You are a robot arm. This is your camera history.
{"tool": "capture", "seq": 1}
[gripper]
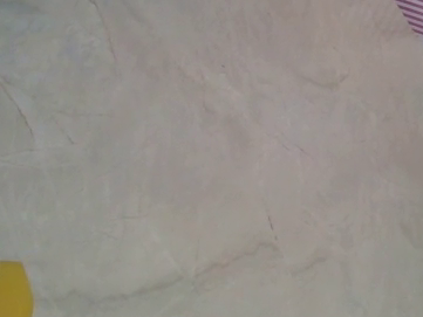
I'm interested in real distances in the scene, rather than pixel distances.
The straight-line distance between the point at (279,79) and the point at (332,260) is 5.7 inches.
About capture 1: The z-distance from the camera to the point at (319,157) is 13.3 inches.
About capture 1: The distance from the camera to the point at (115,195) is 9.1 inches.
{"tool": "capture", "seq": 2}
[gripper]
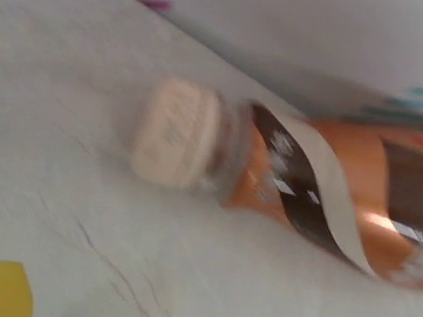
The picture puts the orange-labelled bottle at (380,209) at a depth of 5.4 inches.
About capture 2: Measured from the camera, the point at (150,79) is 6.4 inches away.
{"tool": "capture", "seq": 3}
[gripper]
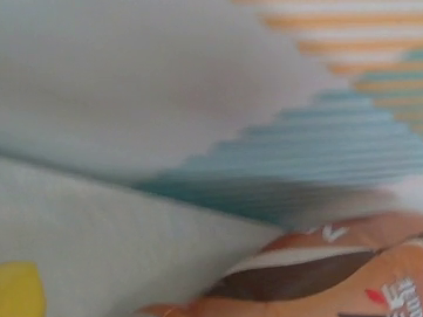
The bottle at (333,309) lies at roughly 5.1 inches from the camera.
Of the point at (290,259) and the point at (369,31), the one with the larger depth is the point at (290,259).
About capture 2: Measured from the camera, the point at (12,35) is 5.7 inches away.
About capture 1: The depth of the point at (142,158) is 9.5 inches.
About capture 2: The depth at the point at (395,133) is 5.9 inches.
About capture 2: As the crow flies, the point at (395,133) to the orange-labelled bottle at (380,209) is 1.1 inches.
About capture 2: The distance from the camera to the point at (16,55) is 5.6 inches.
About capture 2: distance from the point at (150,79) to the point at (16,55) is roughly 1.7 inches
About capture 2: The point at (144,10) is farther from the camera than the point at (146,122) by 1.3 inches.
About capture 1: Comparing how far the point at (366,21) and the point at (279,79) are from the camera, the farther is the point at (366,21).
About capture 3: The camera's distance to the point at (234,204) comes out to 7.5 inches.
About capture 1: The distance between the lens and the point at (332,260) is 13.8 inches.
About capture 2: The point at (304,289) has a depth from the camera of 7.0 inches.
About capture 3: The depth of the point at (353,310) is 5.1 inches.
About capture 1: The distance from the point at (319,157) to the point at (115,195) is 6.5 inches.
